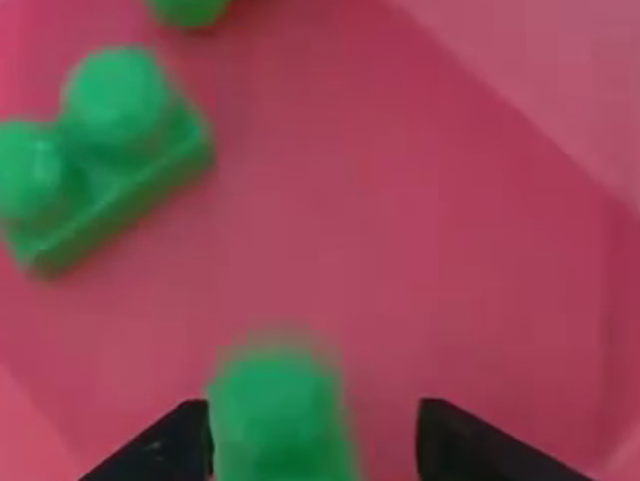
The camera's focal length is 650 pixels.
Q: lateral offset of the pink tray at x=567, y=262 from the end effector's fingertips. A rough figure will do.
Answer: 3 inches right.
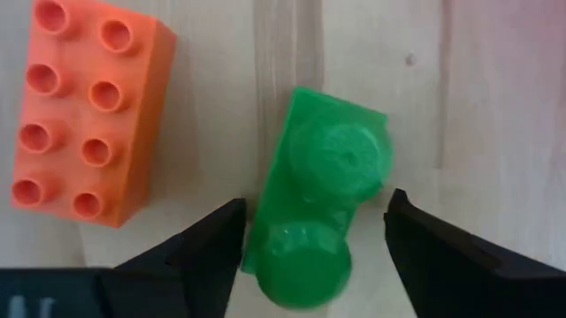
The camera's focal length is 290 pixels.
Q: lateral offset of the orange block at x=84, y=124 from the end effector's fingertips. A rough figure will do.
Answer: 3 inches left.
